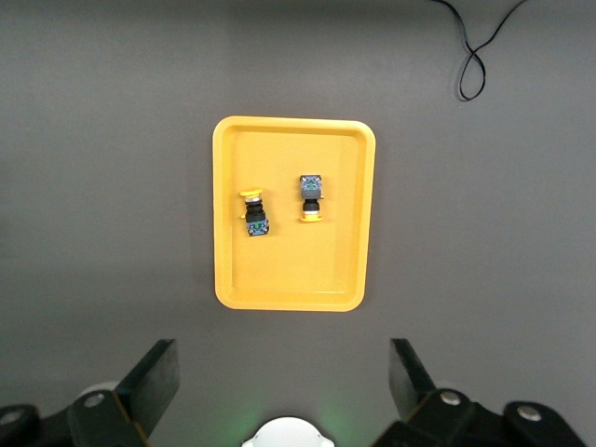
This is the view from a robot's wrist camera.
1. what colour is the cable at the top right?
black
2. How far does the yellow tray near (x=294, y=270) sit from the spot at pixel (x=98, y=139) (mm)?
410
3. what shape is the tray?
a rectangle with rounded corners
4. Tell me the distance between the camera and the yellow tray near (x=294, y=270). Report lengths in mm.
664
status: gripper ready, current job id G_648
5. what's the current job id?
G_648
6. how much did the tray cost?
can't tell from the photo
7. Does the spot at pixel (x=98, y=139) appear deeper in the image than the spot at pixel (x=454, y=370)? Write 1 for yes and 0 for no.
0
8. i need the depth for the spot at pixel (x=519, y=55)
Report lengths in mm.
591
